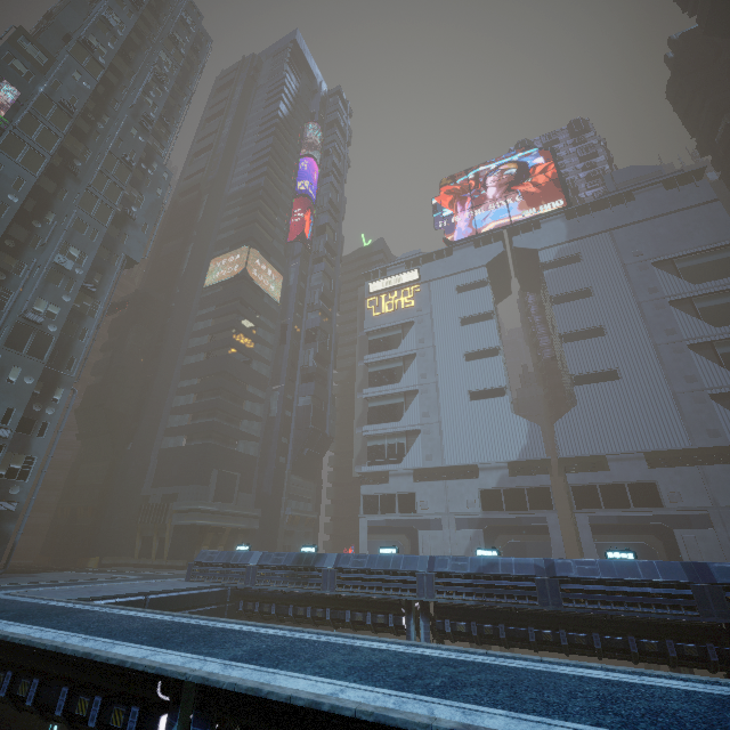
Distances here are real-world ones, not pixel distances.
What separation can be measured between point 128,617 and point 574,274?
5685cm

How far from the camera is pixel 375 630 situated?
20.7m

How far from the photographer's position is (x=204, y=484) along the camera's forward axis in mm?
42062

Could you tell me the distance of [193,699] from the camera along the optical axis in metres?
7.99

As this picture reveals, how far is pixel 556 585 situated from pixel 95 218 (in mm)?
46193

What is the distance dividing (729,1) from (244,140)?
251ft

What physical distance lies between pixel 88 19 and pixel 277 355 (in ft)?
142

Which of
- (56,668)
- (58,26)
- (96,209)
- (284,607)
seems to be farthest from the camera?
(58,26)

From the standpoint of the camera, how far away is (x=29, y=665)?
9.98m

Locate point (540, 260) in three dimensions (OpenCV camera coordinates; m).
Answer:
(25.75, -15.35, 53.69)

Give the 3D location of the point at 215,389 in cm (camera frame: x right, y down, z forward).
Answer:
(-1962, 321, 4775)

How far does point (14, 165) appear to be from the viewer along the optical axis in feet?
98.0

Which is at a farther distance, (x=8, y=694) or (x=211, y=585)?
(x=211, y=585)

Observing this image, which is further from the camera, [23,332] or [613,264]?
[613,264]

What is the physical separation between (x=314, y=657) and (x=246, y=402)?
45.0 m

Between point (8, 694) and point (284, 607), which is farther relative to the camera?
point (284, 607)

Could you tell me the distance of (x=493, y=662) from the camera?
8406 mm

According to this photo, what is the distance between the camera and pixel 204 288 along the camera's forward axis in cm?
5812

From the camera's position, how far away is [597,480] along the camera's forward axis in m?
39.5

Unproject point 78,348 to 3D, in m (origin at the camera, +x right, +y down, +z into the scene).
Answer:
(-25.99, -1.50, 33.06)

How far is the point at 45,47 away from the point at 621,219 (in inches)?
2806

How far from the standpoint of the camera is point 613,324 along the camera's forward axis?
4534cm

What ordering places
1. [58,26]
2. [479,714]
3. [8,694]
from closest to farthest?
[479,714] < [8,694] < [58,26]
